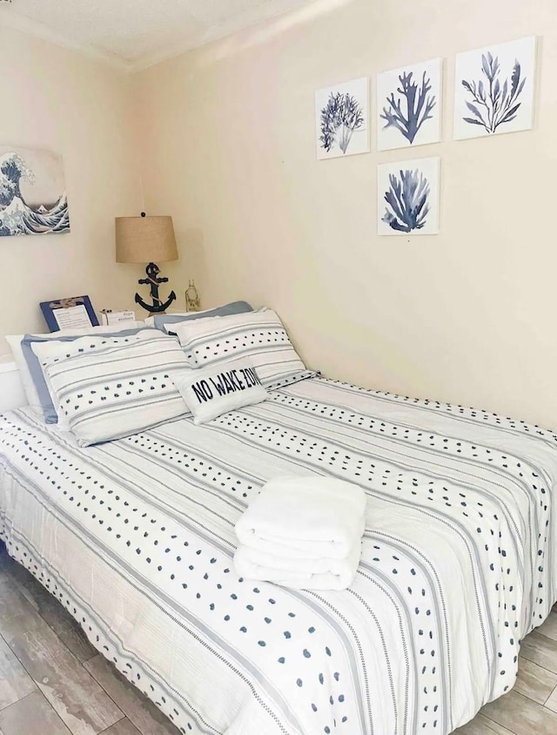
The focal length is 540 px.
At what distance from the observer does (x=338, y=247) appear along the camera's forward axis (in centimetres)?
246

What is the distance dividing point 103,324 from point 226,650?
2149mm

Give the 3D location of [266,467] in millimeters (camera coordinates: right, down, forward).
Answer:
(-38, 319, 1731)

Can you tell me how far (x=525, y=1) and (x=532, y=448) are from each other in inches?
57.2

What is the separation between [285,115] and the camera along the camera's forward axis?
2.49 metres

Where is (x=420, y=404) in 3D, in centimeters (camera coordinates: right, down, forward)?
(58, 15, 221)

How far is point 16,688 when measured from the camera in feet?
5.28

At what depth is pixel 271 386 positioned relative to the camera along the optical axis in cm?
254

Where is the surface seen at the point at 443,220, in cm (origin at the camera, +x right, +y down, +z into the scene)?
(64, -57, 210)

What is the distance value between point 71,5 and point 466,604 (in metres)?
2.75

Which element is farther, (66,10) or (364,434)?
(66,10)

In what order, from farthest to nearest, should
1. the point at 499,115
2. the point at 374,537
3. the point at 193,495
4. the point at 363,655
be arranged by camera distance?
the point at 499,115
the point at 193,495
the point at 374,537
the point at 363,655

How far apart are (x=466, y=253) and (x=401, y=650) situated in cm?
146

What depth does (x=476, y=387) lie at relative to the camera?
7.10 ft

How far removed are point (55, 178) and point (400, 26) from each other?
5.82 ft

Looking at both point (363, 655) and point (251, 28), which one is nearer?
point (363, 655)

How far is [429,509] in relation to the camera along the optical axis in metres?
1.43

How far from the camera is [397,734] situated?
1144 mm

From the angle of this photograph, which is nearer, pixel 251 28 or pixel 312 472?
pixel 312 472

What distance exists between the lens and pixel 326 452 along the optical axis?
181 cm

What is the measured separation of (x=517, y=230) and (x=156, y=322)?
1.63 metres

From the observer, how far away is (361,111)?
2.21 m

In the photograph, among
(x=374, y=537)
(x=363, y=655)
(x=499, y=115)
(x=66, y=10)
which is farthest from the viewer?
(x=66, y=10)
